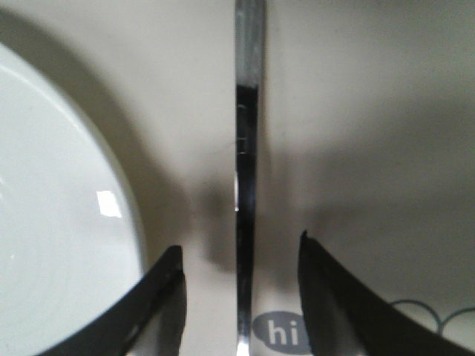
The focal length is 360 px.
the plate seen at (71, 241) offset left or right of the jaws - 70mm to the left
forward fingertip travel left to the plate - 32mm
